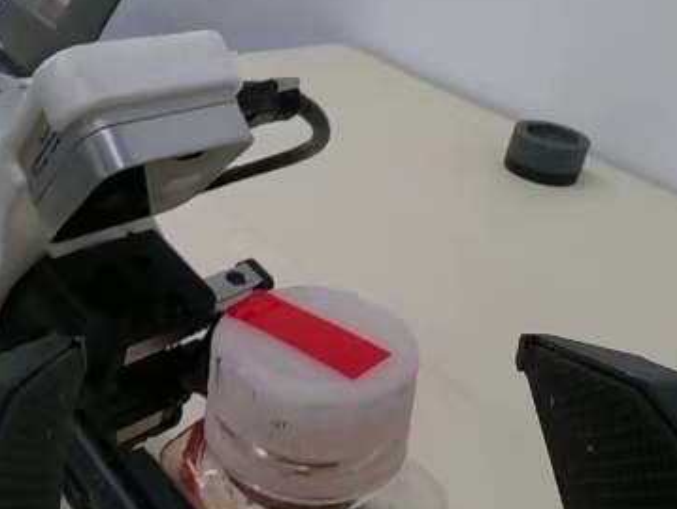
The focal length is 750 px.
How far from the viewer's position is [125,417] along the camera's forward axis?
184 millimetres

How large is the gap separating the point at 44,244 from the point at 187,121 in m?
0.05

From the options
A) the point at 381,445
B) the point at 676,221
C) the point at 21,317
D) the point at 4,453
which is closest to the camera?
the point at 4,453

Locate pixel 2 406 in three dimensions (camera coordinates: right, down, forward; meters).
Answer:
(-0.034, 0.015, 0.070)

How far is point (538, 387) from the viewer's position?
0.340 ft

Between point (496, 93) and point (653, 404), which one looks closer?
point (653, 404)

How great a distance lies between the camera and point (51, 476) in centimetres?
8.3

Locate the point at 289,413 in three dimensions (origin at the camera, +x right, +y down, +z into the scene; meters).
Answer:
(-0.008, 0.027, 0.125)

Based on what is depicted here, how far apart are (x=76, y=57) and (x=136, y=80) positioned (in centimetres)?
1.2

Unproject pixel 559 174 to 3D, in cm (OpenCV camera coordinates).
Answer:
(17.4, -6.4, 63.0)

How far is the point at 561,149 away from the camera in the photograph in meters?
0.62

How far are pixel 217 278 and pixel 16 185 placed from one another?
65 mm

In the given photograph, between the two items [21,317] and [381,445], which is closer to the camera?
[381,445]

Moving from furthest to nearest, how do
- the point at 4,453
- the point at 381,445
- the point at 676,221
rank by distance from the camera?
the point at 676,221 > the point at 381,445 > the point at 4,453

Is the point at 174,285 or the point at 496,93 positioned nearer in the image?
the point at 174,285

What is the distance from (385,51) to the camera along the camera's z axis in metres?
0.83

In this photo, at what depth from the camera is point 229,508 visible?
0.14 meters

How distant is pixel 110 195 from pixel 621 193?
57.7 centimetres

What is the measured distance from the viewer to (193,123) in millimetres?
150

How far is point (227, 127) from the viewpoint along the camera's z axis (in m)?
0.15

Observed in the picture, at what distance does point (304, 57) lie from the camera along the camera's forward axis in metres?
0.85

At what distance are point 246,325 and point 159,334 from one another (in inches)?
1.45
